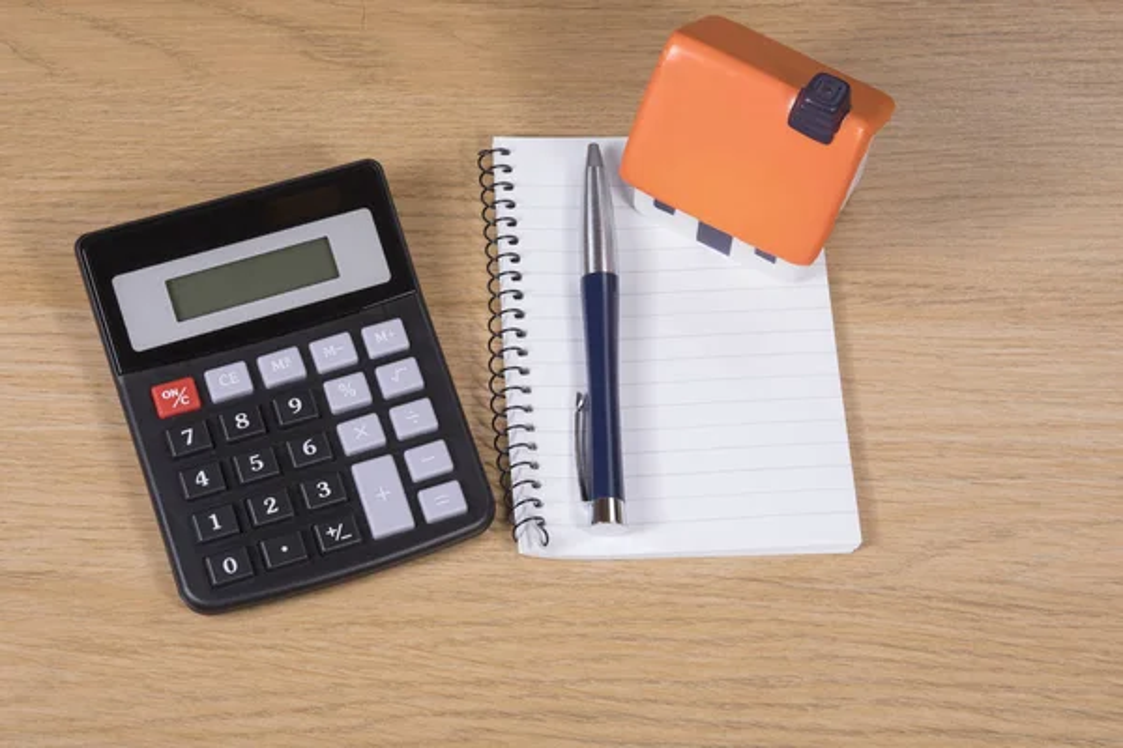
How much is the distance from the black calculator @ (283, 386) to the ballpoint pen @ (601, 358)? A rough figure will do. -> Roughly 11 cm in a straight line.
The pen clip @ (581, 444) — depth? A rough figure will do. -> The camera is 74 cm from the pen clip @ (581, 444).
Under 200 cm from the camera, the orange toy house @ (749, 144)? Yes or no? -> yes
